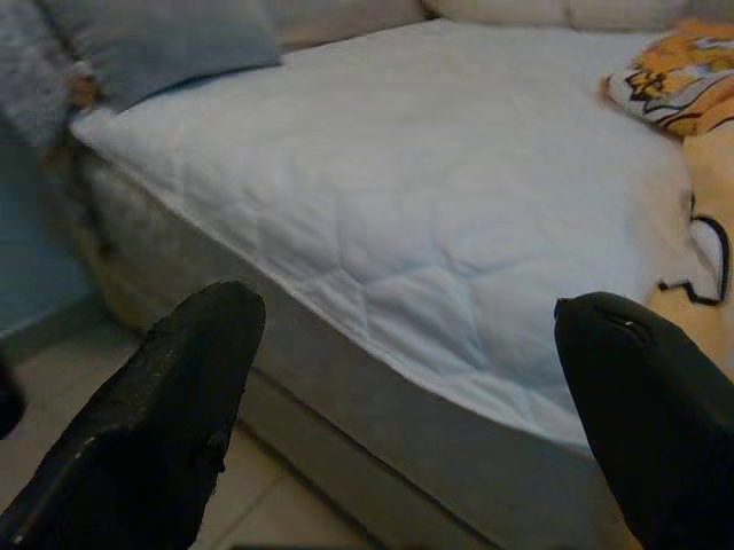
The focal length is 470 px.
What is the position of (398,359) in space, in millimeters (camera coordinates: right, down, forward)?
(27, 82, 472)

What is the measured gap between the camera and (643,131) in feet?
2.24

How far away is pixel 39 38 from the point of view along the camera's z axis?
82.2cm

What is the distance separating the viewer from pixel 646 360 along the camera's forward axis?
0.07 metres

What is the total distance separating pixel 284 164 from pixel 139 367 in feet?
1.98

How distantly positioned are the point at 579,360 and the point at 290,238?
498 millimetres

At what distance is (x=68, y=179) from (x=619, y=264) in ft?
3.19

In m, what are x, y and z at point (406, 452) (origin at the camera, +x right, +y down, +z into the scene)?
(0.042, 0.207, 0.555)

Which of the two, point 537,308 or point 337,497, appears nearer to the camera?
point 537,308

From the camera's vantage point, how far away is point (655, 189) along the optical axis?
1.721 feet

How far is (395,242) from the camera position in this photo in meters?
0.50

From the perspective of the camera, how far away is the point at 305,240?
552 mm

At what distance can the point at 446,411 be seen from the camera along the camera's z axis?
1.496 feet

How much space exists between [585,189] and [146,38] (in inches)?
32.54

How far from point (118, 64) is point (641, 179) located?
2.915 feet

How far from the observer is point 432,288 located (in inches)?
18.18

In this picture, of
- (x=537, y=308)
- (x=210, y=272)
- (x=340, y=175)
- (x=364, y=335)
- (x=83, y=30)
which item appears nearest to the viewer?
(x=537, y=308)

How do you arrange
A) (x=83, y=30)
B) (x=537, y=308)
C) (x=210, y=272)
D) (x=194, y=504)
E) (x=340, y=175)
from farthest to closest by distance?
(x=83, y=30)
(x=210, y=272)
(x=340, y=175)
(x=537, y=308)
(x=194, y=504)

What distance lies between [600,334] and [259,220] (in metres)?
0.55

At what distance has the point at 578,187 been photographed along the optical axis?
1.774 feet

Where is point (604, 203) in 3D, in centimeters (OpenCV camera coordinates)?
(25.5, -8.1, 50.7)

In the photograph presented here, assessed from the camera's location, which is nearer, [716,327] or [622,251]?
[716,327]

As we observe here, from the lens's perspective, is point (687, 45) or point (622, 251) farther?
point (687, 45)
